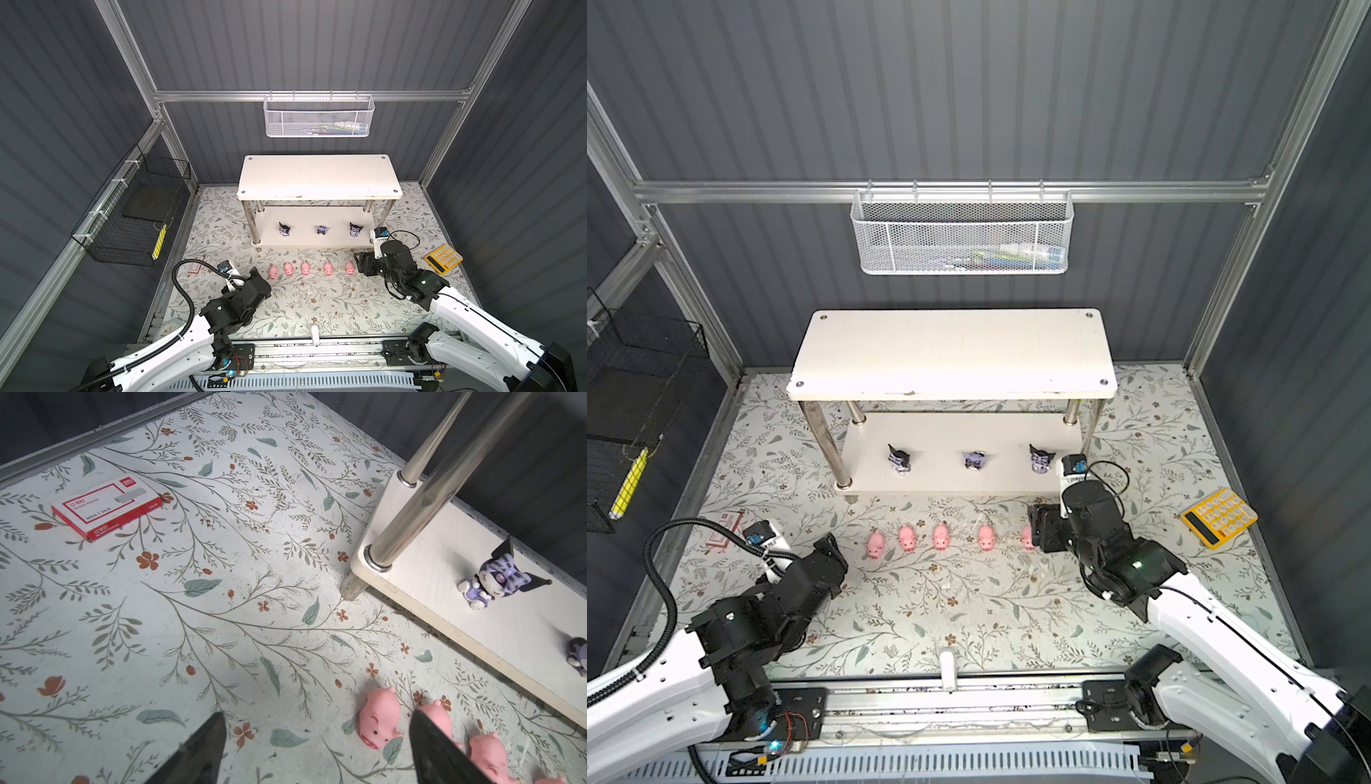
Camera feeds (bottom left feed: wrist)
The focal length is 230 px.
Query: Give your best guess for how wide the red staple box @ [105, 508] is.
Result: I'd estimate 4.3 centimetres.
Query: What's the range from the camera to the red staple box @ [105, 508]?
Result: I'd say 20.3 centimetres.
